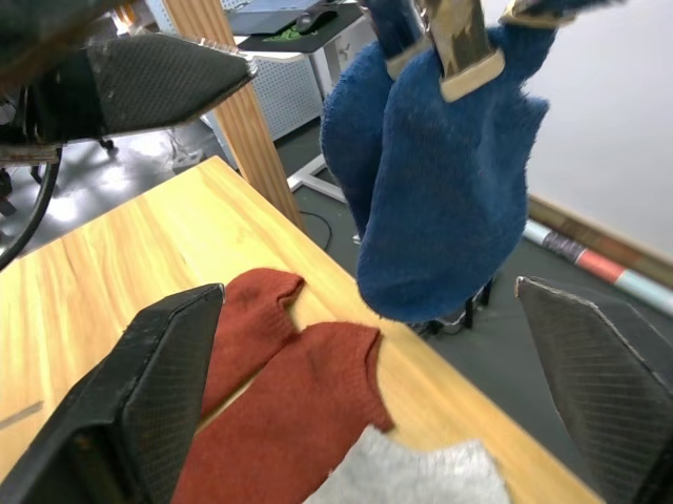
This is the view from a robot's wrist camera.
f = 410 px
**Question:** Who's farther from the camera here, the point at (188, 176) or the point at (54, 81)?
**Answer:** the point at (188, 176)

**Question:** Depth to the point at (111, 324), please.
**Answer:** Approximately 0.359 metres.

**Question:** If I drew a straight line from the point at (284, 460) to the point at (144, 126), how long would it be?
**Answer:** Best guess: 0.200 metres.

**Question:** Quick one: depth of the point at (539, 226)?
**Answer:** Estimated at 1.100 metres.

**Question:** Would the point at (348, 381) be more than 0.4 metres from the camera in this shot?
**Answer:** Nope.

**Question:** What's the range from the camera to the point at (144, 126)?
**Answer:** The camera is 0.119 metres from the point at (144, 126).

**Question:** Please give distance of the point at (539, 226) from the point at (54, 81).
**Answer:** About 1.169 metres.

